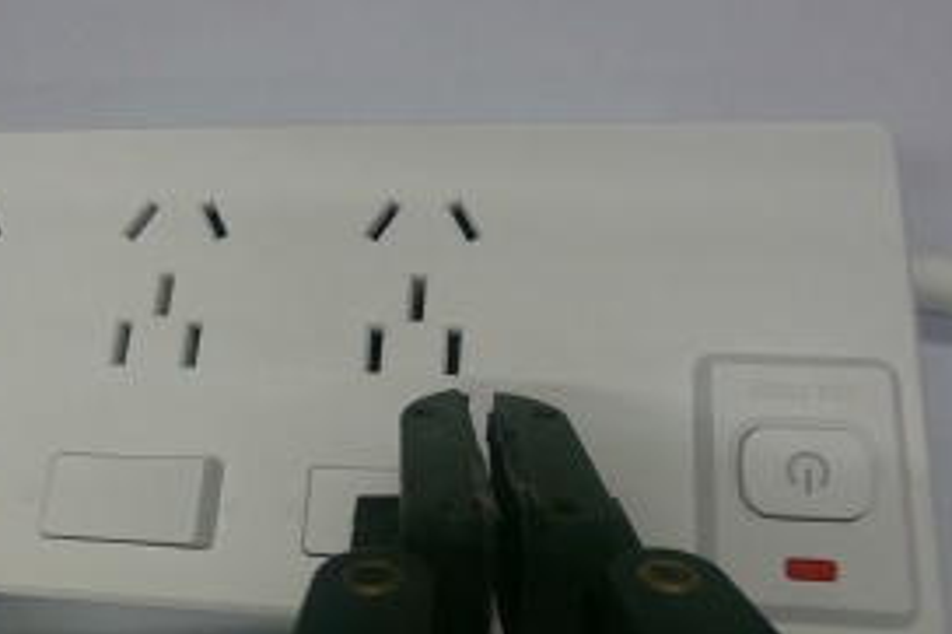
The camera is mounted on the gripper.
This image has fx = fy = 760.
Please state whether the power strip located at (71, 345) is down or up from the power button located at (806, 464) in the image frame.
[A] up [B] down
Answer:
A
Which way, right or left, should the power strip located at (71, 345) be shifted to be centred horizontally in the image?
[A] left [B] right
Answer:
B
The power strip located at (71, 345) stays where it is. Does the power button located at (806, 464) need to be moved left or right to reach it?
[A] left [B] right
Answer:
A
